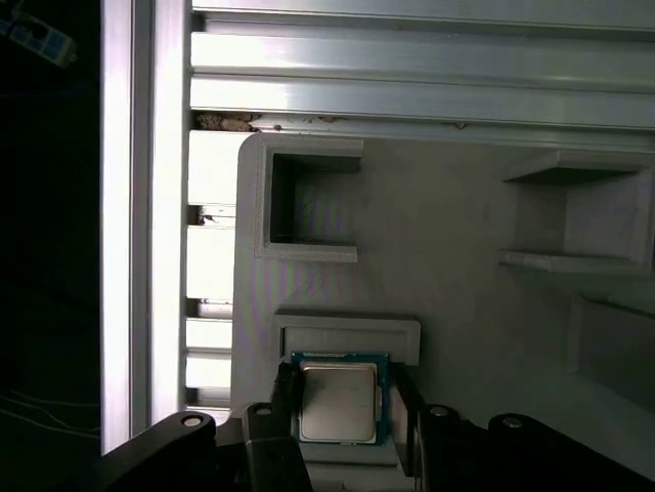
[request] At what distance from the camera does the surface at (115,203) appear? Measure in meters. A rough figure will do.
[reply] About 0.17 m
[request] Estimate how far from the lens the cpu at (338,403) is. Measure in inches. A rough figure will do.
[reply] About 6 in
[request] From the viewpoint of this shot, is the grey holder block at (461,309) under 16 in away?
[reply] Yes
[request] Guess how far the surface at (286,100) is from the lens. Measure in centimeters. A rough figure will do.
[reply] About 17 cm
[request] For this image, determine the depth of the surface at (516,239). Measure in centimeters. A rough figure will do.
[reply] About 16 cm
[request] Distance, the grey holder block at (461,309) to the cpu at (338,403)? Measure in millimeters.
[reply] About 63 mm
